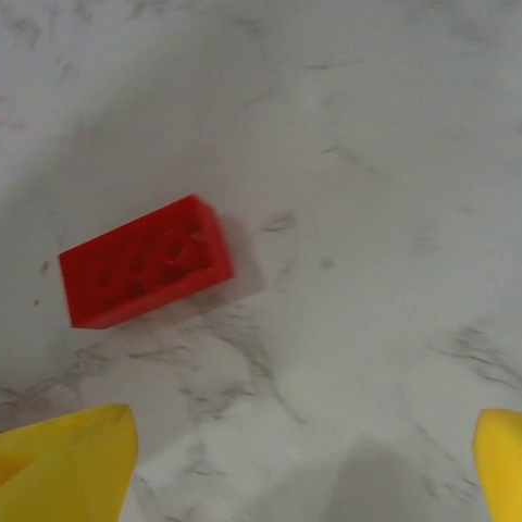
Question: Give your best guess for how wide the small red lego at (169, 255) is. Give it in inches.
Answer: about 1.4 inches

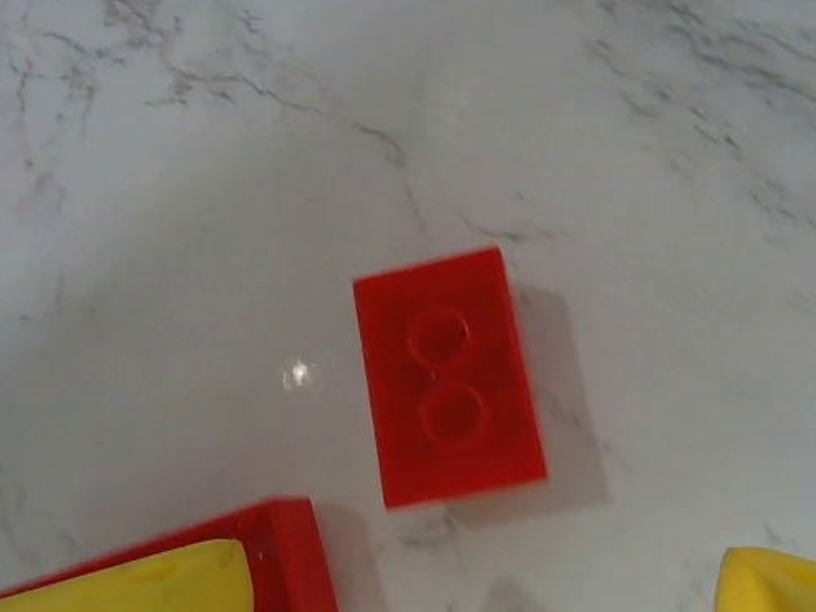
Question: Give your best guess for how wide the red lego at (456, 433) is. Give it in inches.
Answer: about 1.2 inches

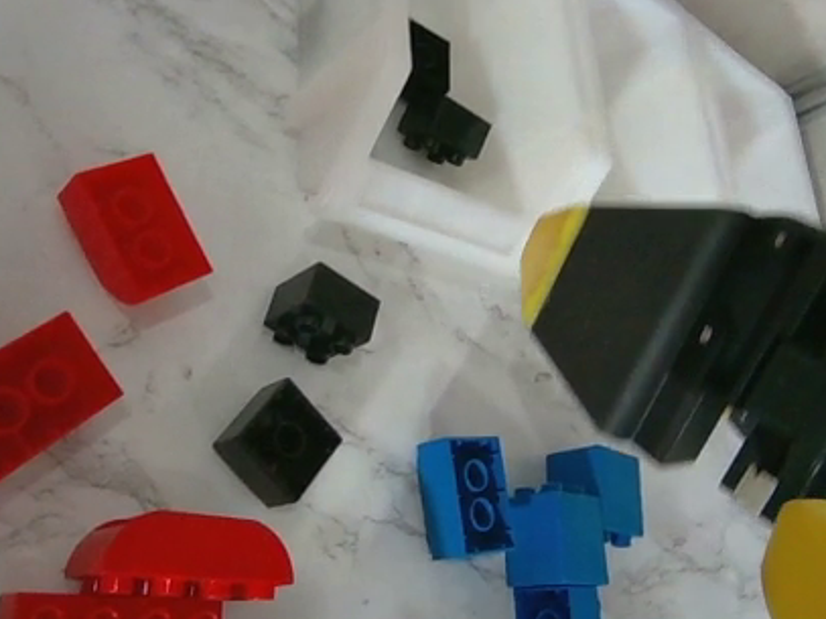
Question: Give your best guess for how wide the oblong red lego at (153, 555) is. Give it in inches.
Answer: about 1.0 inches

